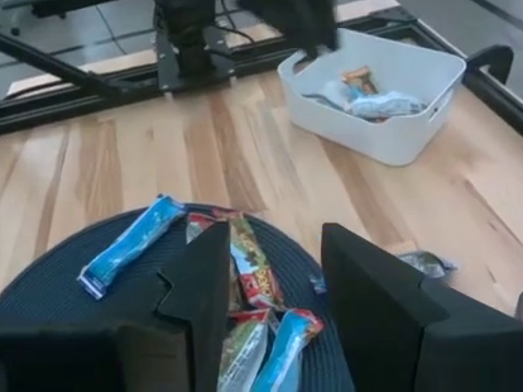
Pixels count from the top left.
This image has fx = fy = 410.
> Please report the distance between the lens and the white bin located at (375, 127). Measure in millimetres. Roughly is fine.
458 mm
> Relative to the gripper, how far over to the left or right is the white bin located at (375, 127), in millimetres? Roughly is fine.
right: 143 mm
